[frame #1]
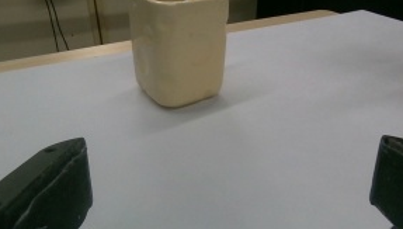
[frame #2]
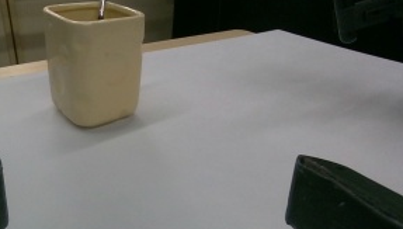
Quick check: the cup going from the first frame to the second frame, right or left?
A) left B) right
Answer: A
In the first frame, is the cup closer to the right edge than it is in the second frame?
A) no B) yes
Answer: B
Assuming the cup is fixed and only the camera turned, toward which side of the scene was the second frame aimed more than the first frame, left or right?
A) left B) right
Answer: B
